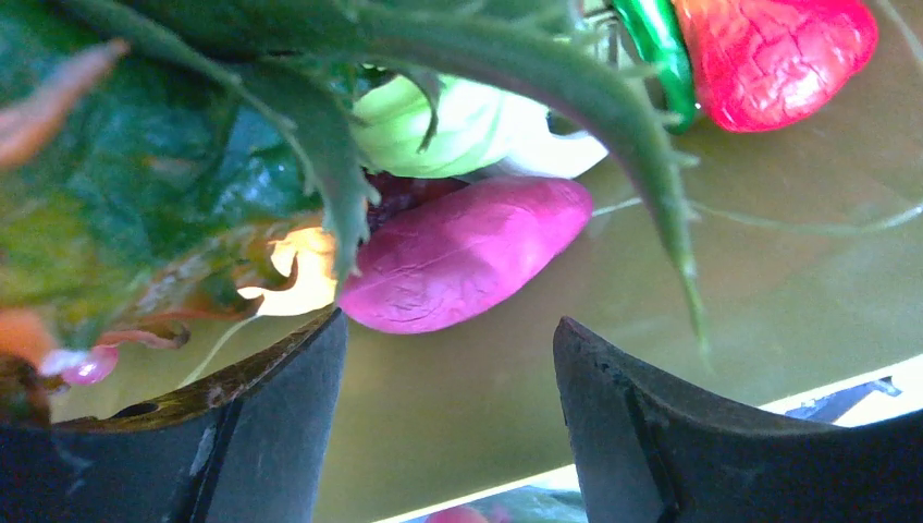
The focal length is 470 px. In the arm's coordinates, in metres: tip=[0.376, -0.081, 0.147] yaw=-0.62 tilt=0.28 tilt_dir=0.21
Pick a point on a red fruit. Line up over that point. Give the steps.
Red fruit: at (777, 53)
Spot straight below the gripper: (439, 297)
Error right in the image ≈ 0.120 m
Error up in the image ≈ 0.066 m
Image right, in the arm's axes = (cos(yaw), sin(yaw)) = (cos(-0.62), sin(-0.62)) = (0.814, -0.581)
Image up, in the arm's axes = (-sin(yaw), cos(yaw)) = (0.581, 0.814)
Move = error right × image right + error up × image up = 0.120 × (0.814, -0.581) + 0.066 × (0.581, 0.814) = (0.136, -0.016) m
New position = tip + move = (0.376, -0.081) + (0.136, -0.016) = (0.512, -0.097) m
Distance to move = √(0.136² + (-0.016)²) = 0.137 m
Lined up before moving (within 0.02 m)? 0.137 ≥ 0.02, so no
